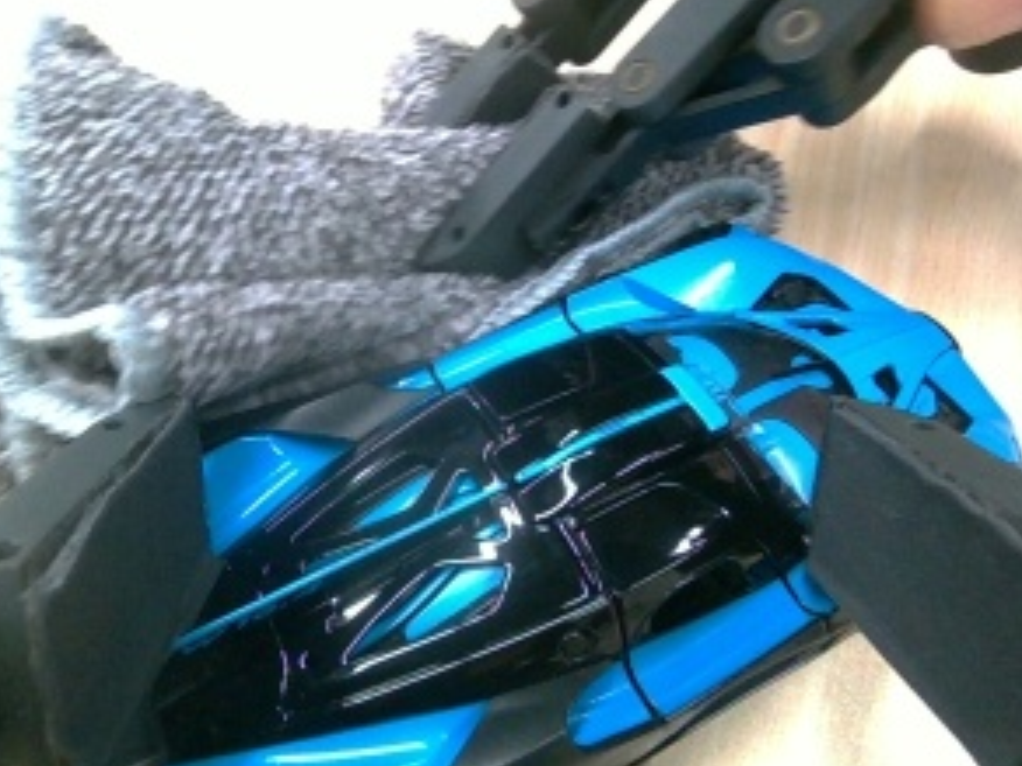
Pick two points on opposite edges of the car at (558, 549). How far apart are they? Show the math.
Actual size ≈ 6.2 cm
Endpoints: (479, 340), (639, 762)
Size in the image = sqrt((639 - 479)^2 + (762 - 340)^2) = 451 px
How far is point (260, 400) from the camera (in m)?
0.11
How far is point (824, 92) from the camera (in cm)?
10.6
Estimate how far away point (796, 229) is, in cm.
17.2
